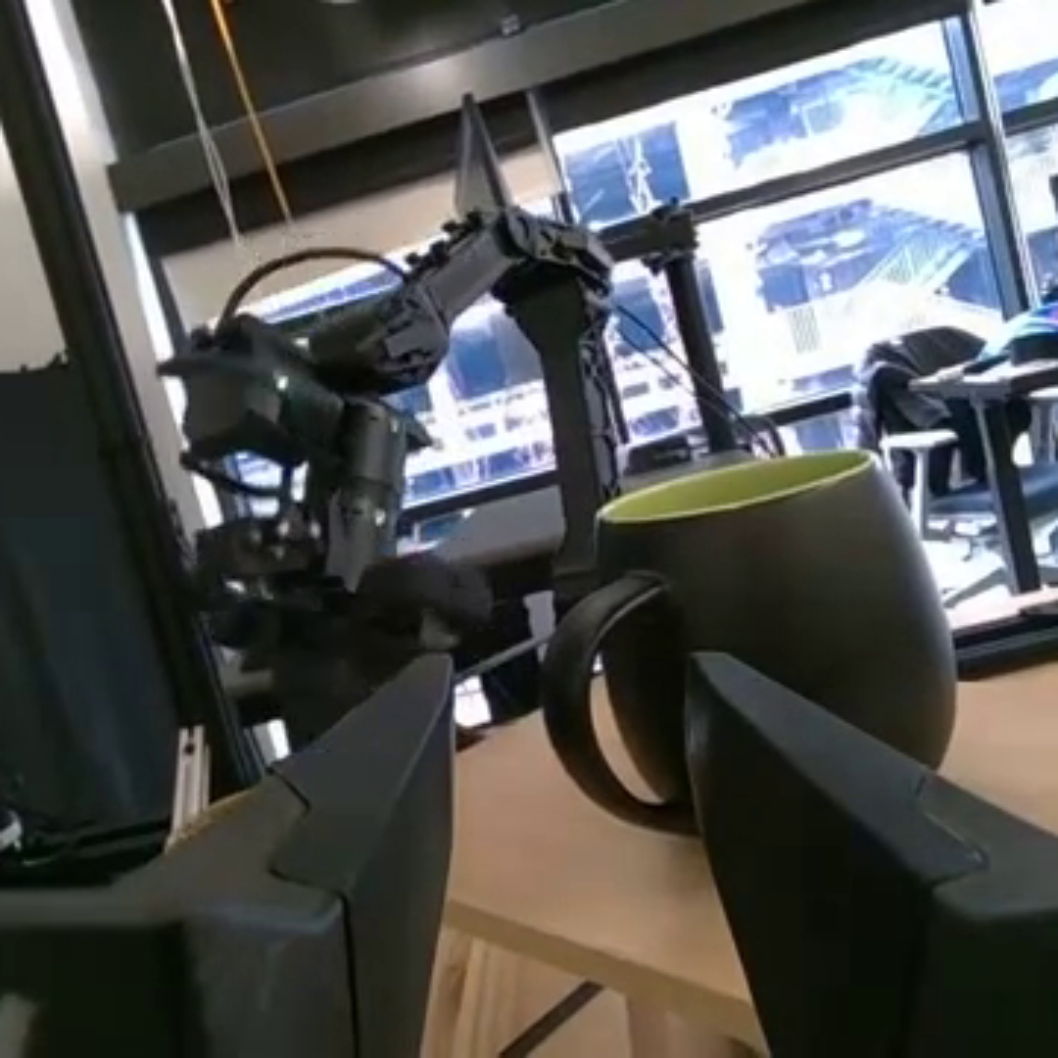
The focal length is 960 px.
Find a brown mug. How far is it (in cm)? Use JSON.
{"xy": [762, 568], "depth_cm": 25.0}
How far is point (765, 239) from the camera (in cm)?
348.1
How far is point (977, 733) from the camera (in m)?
0.32
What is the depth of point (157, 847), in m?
0.86
